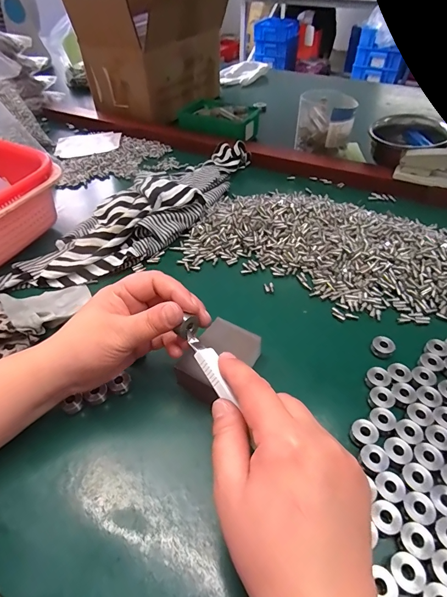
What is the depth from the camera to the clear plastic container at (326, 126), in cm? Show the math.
Edge pixels: (327, 89), (327, 154)
True span across the line of sight ≈ 12.2 cm
Span in the image = 154 − 89 = 65 px
Focal length ≈ 340 px
Distance = focal length × true span / span in the image = 340 × 12.2 / 65 = 63.8 cm
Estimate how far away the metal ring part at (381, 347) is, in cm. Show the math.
Edge pixels: (370, 347), (395, 347)
True span across the line of sight ≈ 2.5 cm
Span in the image = 395 − 370 = 25 px
Distance = focal length × true span / span in the image = 340 × 2.5 / 25 = 34.0 cm
